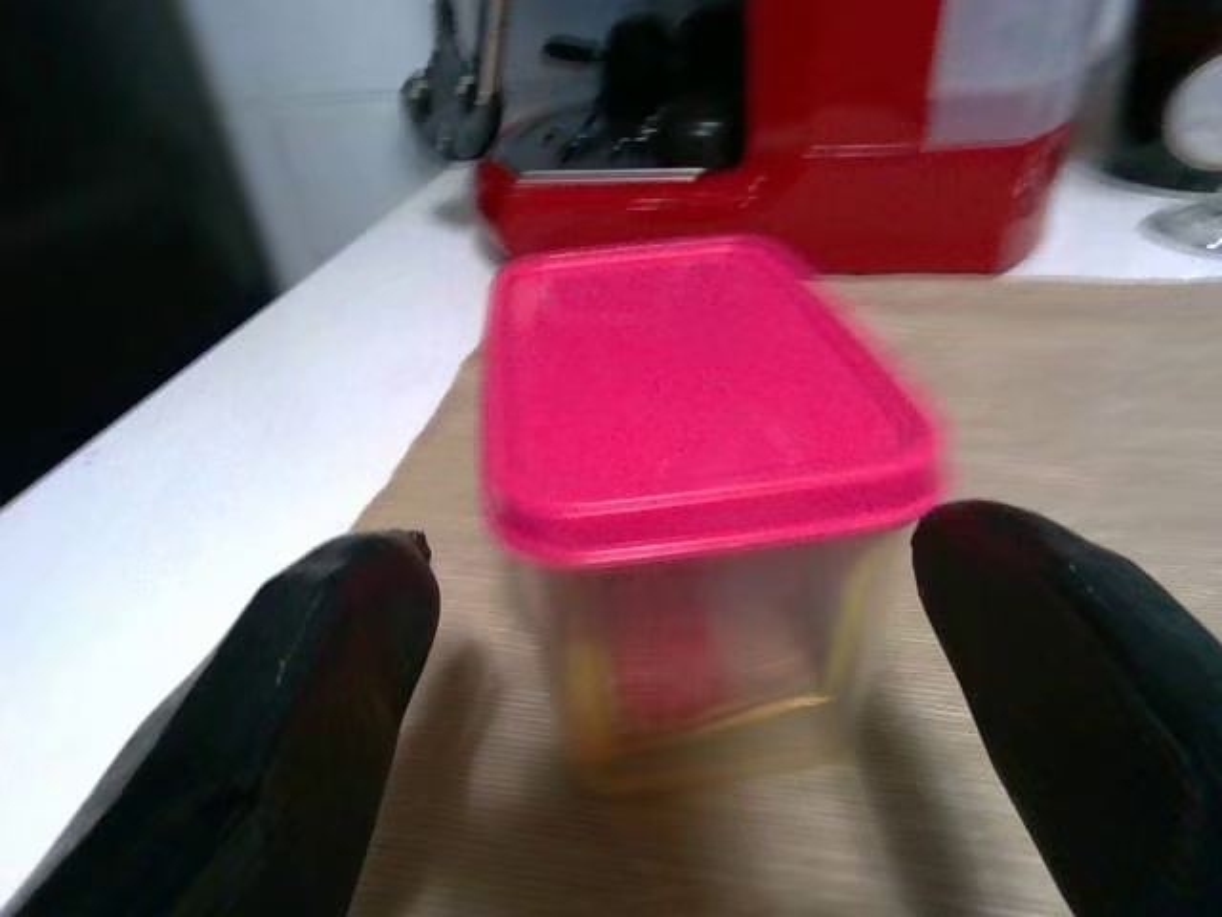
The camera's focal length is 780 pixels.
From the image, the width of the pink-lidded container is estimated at 0.064 metres.
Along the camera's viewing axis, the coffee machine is 0.294 metres out.
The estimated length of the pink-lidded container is 0.112 metres.
